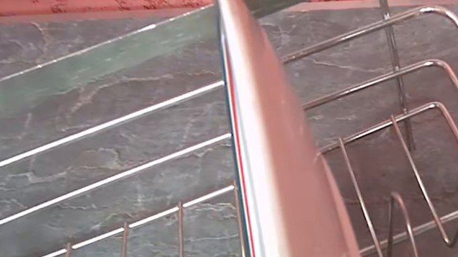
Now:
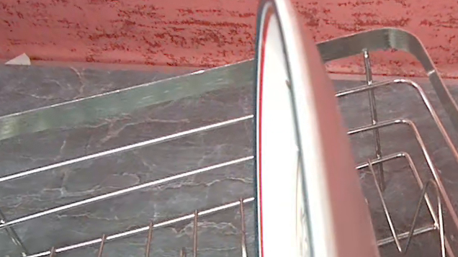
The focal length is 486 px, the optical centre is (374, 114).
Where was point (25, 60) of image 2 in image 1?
out of view
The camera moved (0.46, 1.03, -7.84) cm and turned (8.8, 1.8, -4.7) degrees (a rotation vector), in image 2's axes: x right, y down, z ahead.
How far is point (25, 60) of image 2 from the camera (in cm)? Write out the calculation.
Match in image 1: out of view, so can't triangulate
Depth: about 53.9 cm
